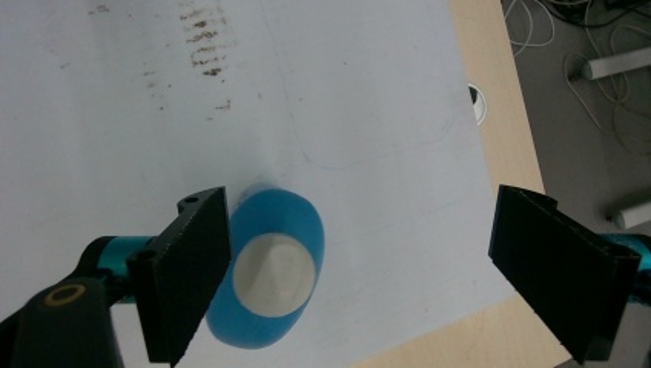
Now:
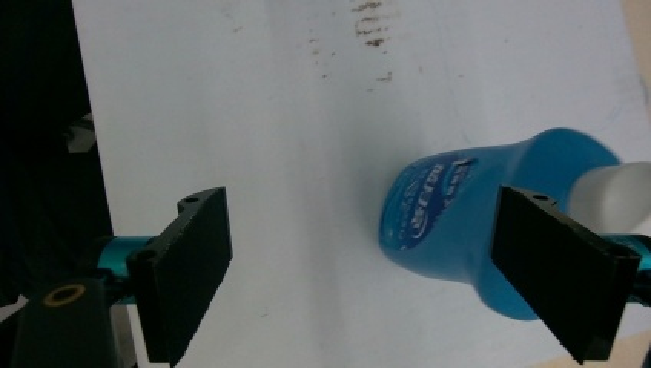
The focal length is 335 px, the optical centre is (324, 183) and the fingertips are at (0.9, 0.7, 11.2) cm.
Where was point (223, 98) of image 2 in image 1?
[55, 136]
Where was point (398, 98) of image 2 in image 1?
[238, 125]
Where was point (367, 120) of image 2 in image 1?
[208, 148]
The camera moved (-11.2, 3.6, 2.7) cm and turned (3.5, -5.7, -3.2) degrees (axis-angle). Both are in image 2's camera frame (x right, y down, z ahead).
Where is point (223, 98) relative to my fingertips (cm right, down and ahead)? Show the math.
Match in image 1: (55, 136)
Lens distortion: small
Corrected for the turn = (55, 136) rotated by (-3.5, 5.7, 3.2) degrees = (110, 146)
Disparity in x = 110 - 223 = -113 px
Pixels from centre = 110 - 324 = -214 px
Depth = (focal length · move right - pixels from centre · move ahead) / disparity = (335 · (-11.2) - (-214) · 2.7) / (-113) = (-3752 - (-577.8)) / (-113) = -3174.2 / (-113) = 28.1 cm
Right of the camera = (x - centre x) · depth / focal length = (223 - 324) · 28.1 / 335 = -8.5 cm
Down from the camera = (y - centre y) · depth / focal length = (98 - 183) · 28.1 / 335 = -7.1 cm
From the fingertips = (right, down, depth) - fingertips = (-8.5, -7.1, 28.1) - (0.9, 0.7, 11.2) = (-9.4, -7.8, 16.9) cm
If I closed now, would that point be between the fingertips? no
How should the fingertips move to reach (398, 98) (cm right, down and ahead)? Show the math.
Match in image 1: (238, 125)
Lens distortion: small
Corrected for the turn = (238, 125) rotated by (-3.5, 5.7, 3.2) degrees = (276, 143)
Disparity in x = 276 - 398 = -122 px
Pixels from centre = 276 - 324 = -48 px
Depth = (focal length · move right - pixels from centre · move ahead) / disparity = (335 · (-11.2) - (-48) · 2.7) / (-122) = (-3752 - (-129.6)) / (-122) = -3622.4 / (-122) = 29.7 cm
Right of the camera = (x - centre x) · depth / focal length = (398 - 324) · 29.7 / 335 = 6.6 cm
Down from the camera = (y - centre y) · depth / focal length = (98 - 183) · 29.7 / 335 = -7.5 cm
From the fingertips = (right, down, depth) - fingertips = (6.6, -7.5, 29.7) - (0.9, 0.7, 11.2) = (5.7, -8.2, 18.5) cm
If I closed now, would that point be between the fingertips? no
